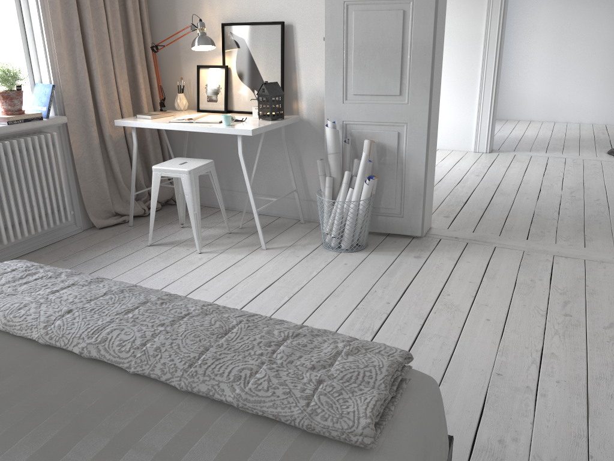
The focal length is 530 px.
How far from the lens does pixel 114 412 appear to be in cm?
111

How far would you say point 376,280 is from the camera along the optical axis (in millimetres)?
2984

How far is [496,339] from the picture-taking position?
240cm

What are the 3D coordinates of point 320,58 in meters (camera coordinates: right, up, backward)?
(0.09, 1.15, -3.54)

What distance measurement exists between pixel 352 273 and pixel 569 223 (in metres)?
1.82

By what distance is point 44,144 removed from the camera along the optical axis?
3.33 m

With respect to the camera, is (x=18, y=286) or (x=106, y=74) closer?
(x=18, y=286)

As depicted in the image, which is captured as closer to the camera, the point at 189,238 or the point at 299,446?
the point at 299,446

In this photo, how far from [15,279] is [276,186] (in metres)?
2.50

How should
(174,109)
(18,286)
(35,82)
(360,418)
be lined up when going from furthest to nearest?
(174,109)
(35,82)
(18,286)
(360,418)

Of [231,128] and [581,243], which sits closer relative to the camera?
[231,128]

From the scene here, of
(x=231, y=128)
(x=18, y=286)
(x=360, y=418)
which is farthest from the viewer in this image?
(x=231, y=128)

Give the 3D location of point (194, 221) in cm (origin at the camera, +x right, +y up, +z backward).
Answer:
(-71, 6, -336)

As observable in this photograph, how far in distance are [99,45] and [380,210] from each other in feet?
7.27

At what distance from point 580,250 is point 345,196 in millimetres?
1515

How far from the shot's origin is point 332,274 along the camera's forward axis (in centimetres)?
307

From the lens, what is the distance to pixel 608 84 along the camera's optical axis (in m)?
7.82

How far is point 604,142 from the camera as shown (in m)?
6.71

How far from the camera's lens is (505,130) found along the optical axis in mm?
7597

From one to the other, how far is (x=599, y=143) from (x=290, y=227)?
481 cm

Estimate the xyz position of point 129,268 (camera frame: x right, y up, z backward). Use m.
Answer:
(-1.06, -0.23, -3.19)

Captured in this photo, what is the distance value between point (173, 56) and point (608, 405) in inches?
141

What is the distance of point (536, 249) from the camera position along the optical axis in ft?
11.1
